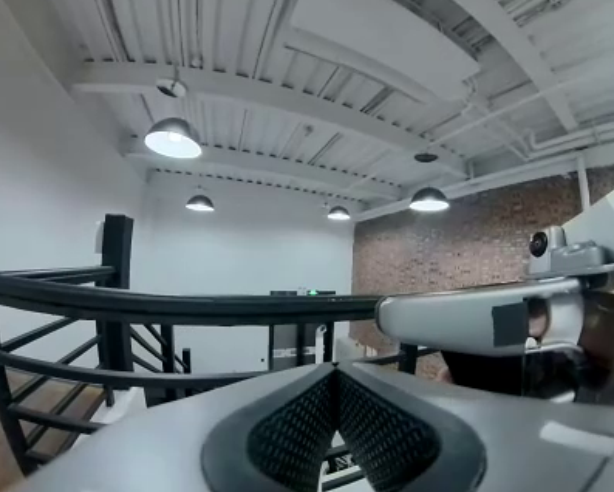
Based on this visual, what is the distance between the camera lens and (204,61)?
192.9 cm

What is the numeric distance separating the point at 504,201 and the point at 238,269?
5.515 meters

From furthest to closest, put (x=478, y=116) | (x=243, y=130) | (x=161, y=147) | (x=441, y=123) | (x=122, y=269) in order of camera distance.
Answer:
(x=243, y=130), (x=441, y=123), (x=478, y=116), (x=161, y=147), (x=122, y=269)

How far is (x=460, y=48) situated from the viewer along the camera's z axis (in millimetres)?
1181

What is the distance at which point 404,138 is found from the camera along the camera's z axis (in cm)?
282.1

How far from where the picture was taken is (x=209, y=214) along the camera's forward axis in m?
5.324

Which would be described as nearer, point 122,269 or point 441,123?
point 122,269

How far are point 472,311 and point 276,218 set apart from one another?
5.920 meters

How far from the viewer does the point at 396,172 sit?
4.386 m

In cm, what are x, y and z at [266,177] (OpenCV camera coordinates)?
(-94.1, -159.3, 529.1)

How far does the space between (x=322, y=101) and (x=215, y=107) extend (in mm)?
1414

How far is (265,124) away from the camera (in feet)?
10.354

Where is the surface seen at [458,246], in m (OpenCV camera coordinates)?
(2.634, 0.004, 3.579)

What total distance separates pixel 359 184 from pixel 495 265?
3037mm

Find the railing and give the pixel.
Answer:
(144, 304)

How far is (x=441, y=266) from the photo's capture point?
388.0cm

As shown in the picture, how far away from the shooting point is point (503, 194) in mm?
2829

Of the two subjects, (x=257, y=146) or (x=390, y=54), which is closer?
(x=390, y=54)
